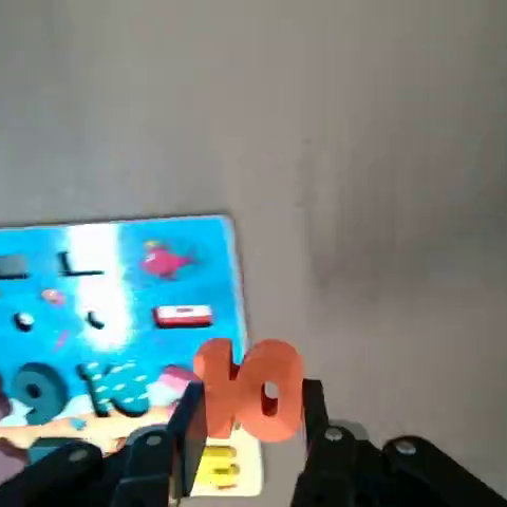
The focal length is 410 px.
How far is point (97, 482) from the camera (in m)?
0.099
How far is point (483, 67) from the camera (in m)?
0.170
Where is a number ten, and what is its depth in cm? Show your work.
Location: (248, 391)
Opposite edges: (204, 389), (303, 391)
Span in the image = sqrt((303 - 204)**2 + (391 - 389)**2) = 99 px
Real span ~ 3.5 cm
Distance from the camera = focal length * real span / span in the image = 410 * 3.5 / 99 = 14.5 cm
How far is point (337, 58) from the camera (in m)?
0.174
